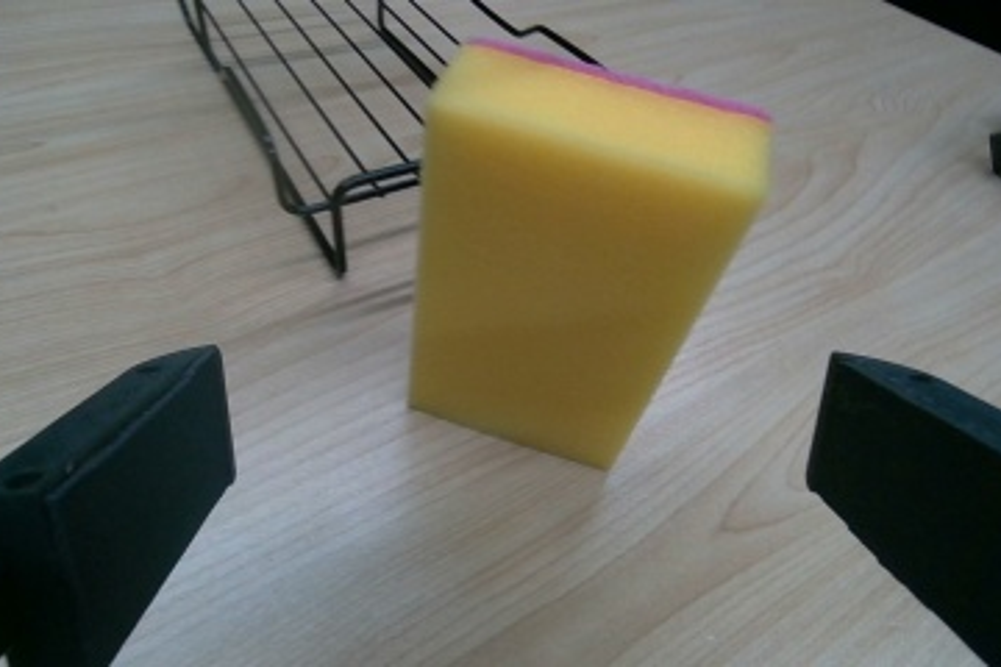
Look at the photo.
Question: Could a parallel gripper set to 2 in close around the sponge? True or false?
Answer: false

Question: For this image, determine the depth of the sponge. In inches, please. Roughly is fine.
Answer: about 5 in

